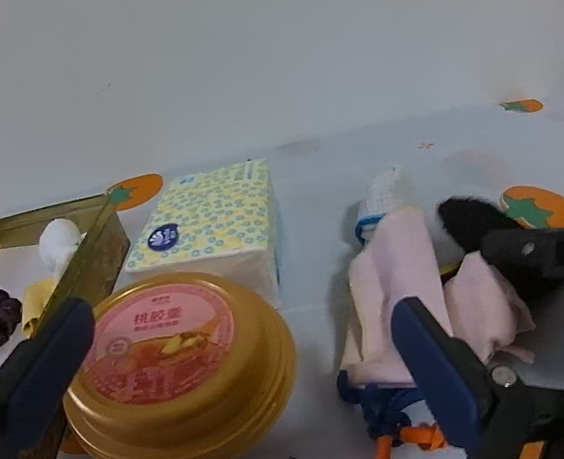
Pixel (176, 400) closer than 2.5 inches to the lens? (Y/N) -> N
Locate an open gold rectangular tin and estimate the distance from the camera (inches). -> (97, 248), 10.0 inches
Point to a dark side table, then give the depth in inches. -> I can't tell, because I don't see any dark side table.
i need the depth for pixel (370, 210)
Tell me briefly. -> I'd say 9.6 inches.
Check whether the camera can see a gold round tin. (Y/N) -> Y
